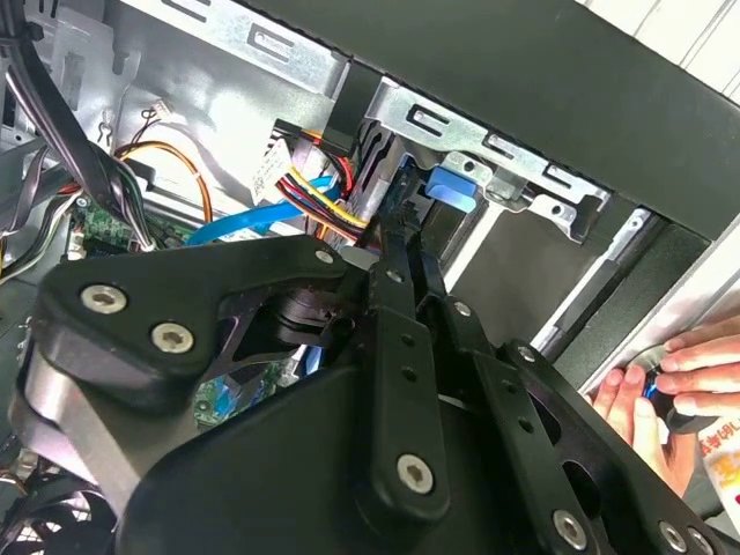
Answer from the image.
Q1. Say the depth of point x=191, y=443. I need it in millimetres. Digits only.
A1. 62

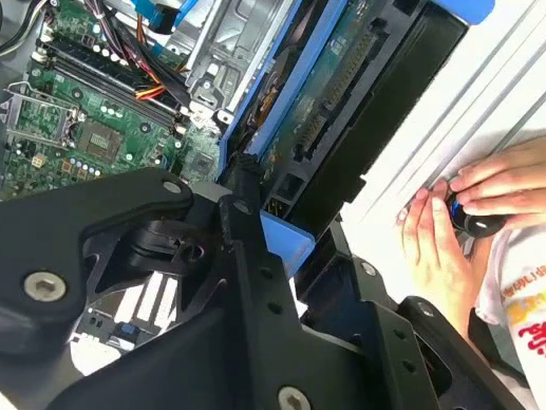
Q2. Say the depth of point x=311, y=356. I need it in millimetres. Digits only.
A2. 74

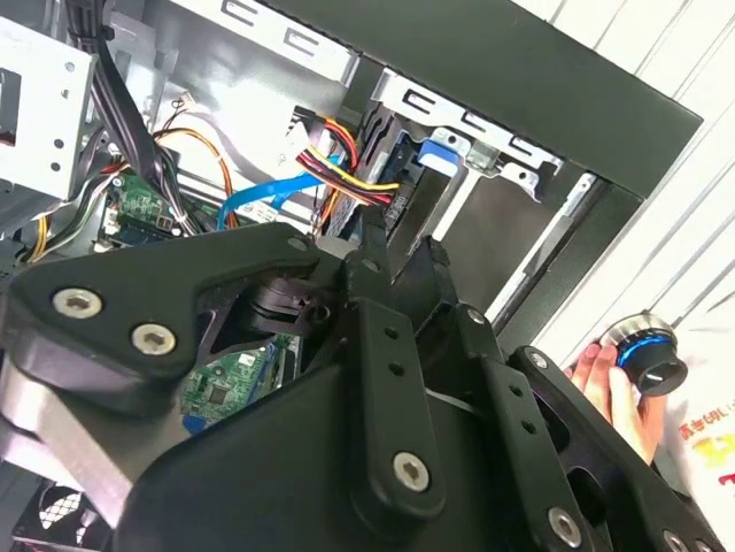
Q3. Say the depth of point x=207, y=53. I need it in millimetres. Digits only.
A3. 305

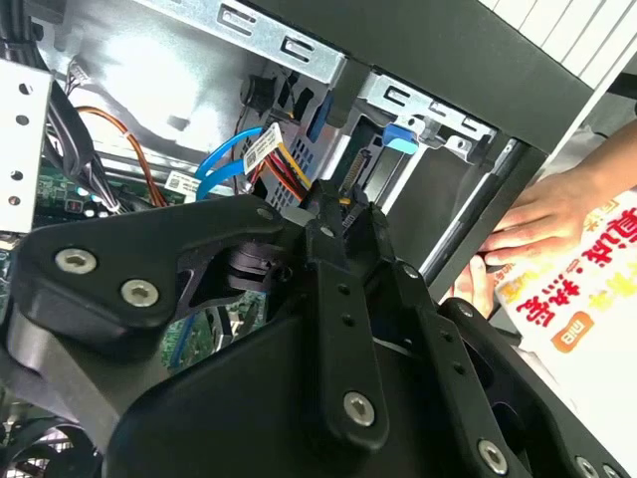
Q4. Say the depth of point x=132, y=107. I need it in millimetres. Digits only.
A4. 278

